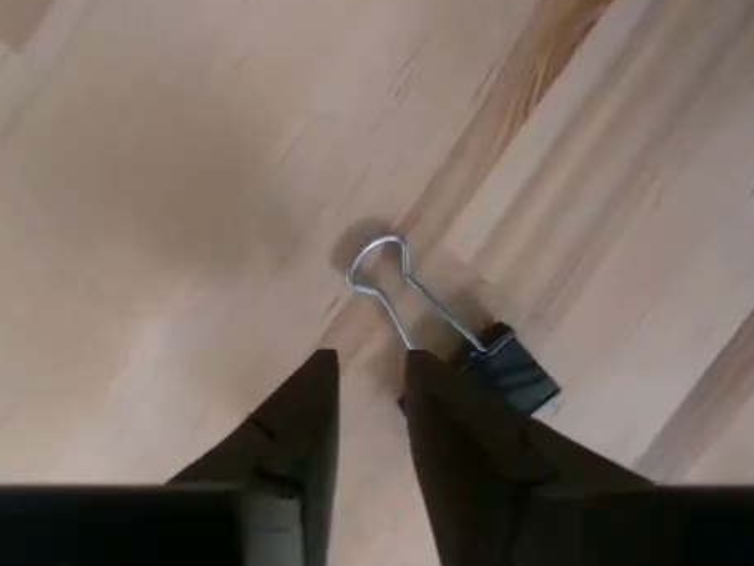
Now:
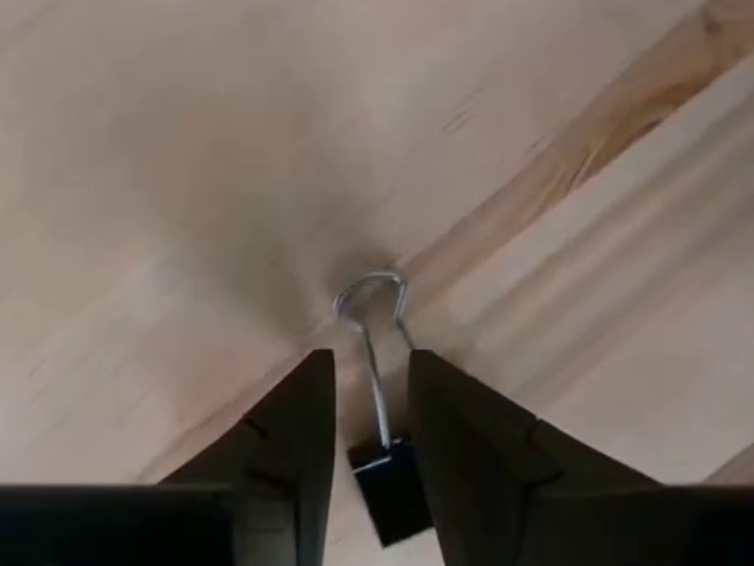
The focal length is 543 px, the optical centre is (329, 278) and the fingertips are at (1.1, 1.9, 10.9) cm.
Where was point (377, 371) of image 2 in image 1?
[402, 323]
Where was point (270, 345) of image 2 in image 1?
[302, 329]
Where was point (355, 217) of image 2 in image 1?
[342, 197]
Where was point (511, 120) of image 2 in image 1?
[456, 67]
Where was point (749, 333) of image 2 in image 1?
[740, 187]
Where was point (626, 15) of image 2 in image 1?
out of view
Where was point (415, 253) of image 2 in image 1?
[406, 211]
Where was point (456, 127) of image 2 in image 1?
[405, 92]
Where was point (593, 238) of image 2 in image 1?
[565, 146]
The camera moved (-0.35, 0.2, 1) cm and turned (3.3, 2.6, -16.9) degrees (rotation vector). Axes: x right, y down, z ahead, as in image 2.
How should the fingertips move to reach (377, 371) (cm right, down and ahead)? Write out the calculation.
Match in image 1: (402, 323)
Lens distortion: small
Without the rotation = (402, 323) rotated by (-3.3, -2.6, 16.9) degrees = (357, 370)
Shift in x = 357 − 377 = -20 px
Pixels from centre = 357 − 329 = 28 px
Depth = (focal length × move right − pixels from centre × move ahead) / shift = (543 × (-0.35) − 28 × 1) / (-20) = (-190.05 − 28) / (-20) = -218.05 / (-20) = 10.9 cm
Right of the camera = (x − centre x) × depth / focal length = (377 − 329) × 10.9 / 543 = 1.0 cm
Down from the camera = (y − centre y) × depth / focal length = (371 − 278) × 10.9 / 543 = 1.9 cm
Offset = (right, down, depth) − fingertips = (1.0, 1.9, 10.9) − (1.1, 1.9, 10.9) = (-0.1, 0.0, 0.0) cm
Is that point where the fingertips would close? yes
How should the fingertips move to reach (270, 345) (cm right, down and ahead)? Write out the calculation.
Match in image 1: (302, 329)
Lens distortion: small
Without the rotation = (302, 329) rotated by (-3.3, -2.6, 16.9) degrees = (259, 347)
Shift in x = 259 − 270 = -11 px
Pixels from centre = 259 − 329 = -70 px
Depth = (focal length × move right − pixels from centre × move ahead) / shift = (543 × (-0.35) − (-70) × 1) / (-11) = (-190.05 − (-70)) / (-11) = -120.05 / (-11) = 10.9 cm
Right of the camera = (x − centre x) × depth / focal length = (270 − 329) × 10.9 / 543 = -1.2 cm
Down from the camera = (y − centre y) × depth / focal length = (345 − 278) × 10.9 / 543 = 1.3 cm
Offset = (right, down, depth) − fingertips = (-1.2, 1.3, 10.9) − (1.1, 1.9, 10.9) = (-2.3, -0.6, 0.0) cm
Is that point where the fingertips would close? maybe
